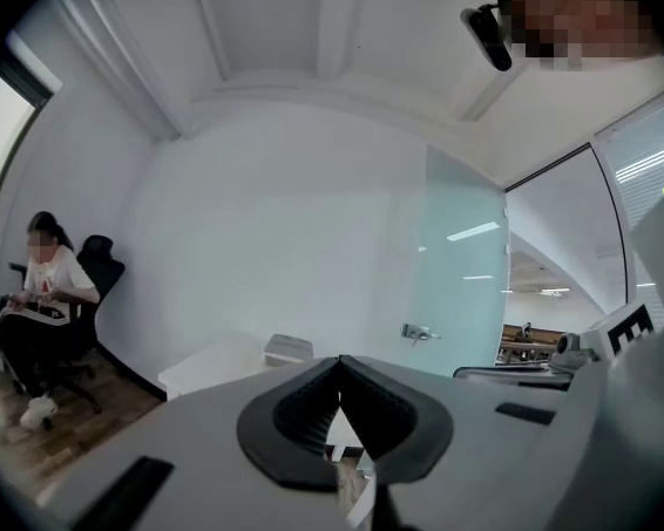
Estimate the real-world distance between the spot at x=359, y=141 and the spot at x=485, y=195. Answer in mm. Leave out the unit.
1056
Of the spot at x=203, y=366 and the spot at x=359, y=141, which has the smaller depth?
spot at x=203, y=366
Is the spot at x=284, y=250 more distant from the camera than 2000 millimeters? Return a boolean.
False
